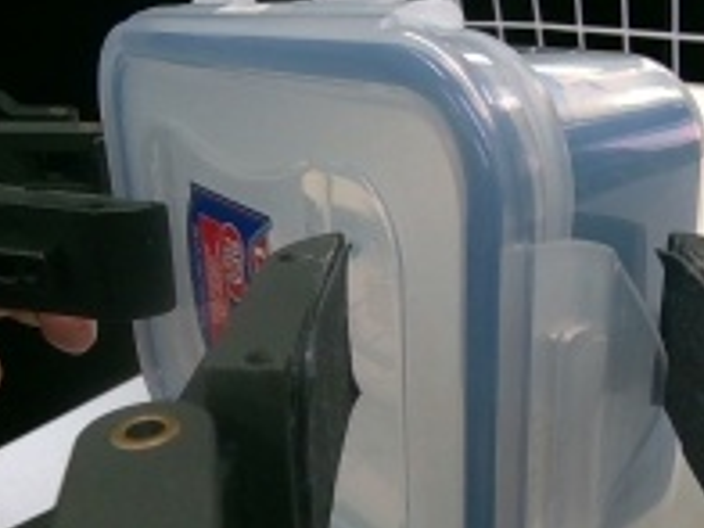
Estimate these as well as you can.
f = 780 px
Q: How far is the container at pixel (422, 289) from where the picture was taken? No need to be exact.
A: ~4 inches
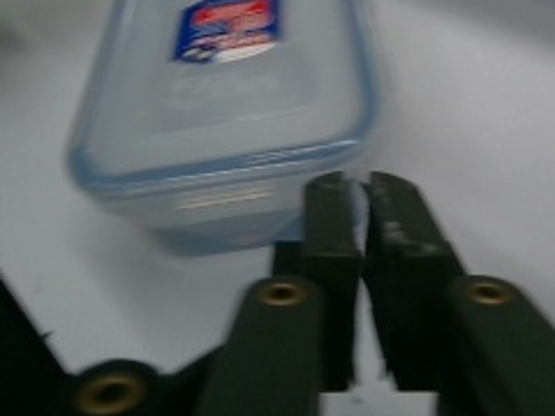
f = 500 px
Q: How far is the box at pixel (223, 84) from where the picture was taken? No need to be exact.
A: ~6 inches
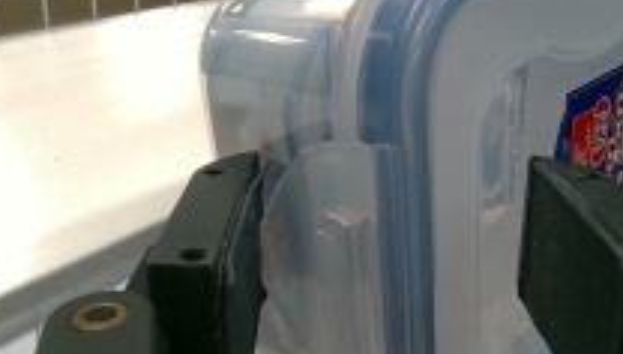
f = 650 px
Q: How far is the container at pixel (444, 166) from where the picture was taken? No need to be exact.
A: ~4 inches
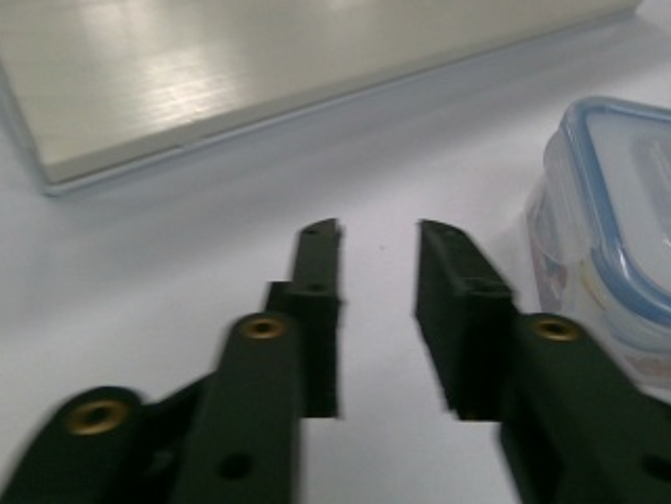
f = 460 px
Q: How far is the container at pixel (667, 211) from where the picture was taken? No need to be exact.
A: ~5 inches
